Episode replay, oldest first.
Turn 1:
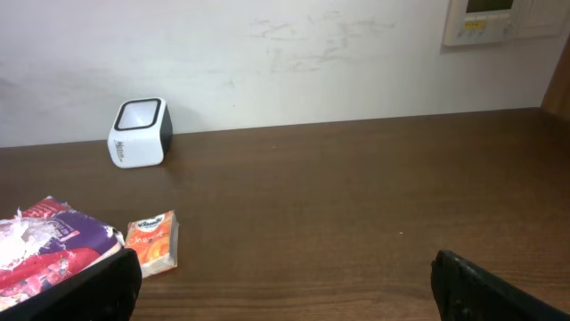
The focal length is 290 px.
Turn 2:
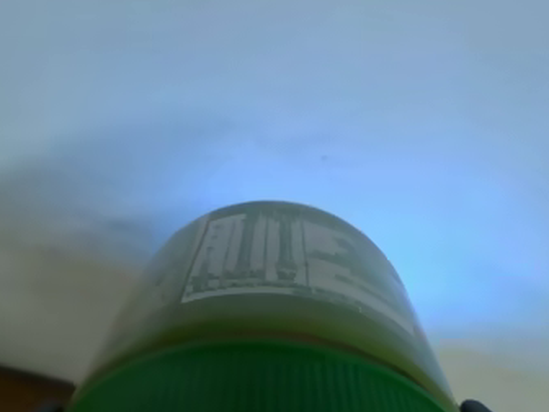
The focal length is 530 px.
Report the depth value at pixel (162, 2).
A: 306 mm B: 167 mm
B
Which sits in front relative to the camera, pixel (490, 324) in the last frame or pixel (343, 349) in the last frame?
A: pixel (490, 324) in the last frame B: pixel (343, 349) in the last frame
B
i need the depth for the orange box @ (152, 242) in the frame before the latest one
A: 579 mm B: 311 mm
B
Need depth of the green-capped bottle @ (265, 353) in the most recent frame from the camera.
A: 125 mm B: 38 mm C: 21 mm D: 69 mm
D
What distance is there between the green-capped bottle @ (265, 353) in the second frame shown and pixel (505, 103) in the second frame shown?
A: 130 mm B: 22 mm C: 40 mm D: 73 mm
A
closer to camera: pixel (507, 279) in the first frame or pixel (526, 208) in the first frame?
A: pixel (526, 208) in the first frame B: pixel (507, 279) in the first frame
B
